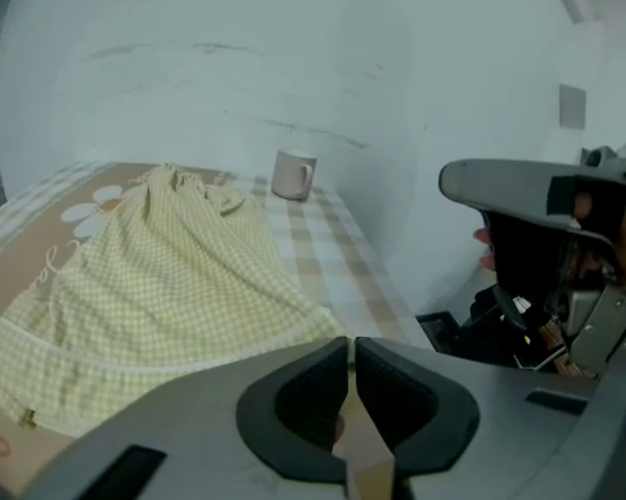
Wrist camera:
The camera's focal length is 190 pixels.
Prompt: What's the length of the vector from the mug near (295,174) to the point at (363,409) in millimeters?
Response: Approx. 368 mm

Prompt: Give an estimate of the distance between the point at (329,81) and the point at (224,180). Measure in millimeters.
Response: Approx. 328 mm

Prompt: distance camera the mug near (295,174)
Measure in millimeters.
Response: Approx. 362 mm

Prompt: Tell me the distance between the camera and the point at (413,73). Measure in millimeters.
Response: Approx. 347 mm

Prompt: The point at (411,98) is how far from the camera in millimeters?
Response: Approx. 387 mm

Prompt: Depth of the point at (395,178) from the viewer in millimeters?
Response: Approx. 523 mm

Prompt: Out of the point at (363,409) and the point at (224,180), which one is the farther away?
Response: The point at (224,180)

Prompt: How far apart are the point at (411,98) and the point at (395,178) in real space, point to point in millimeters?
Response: Approx. 232 mm

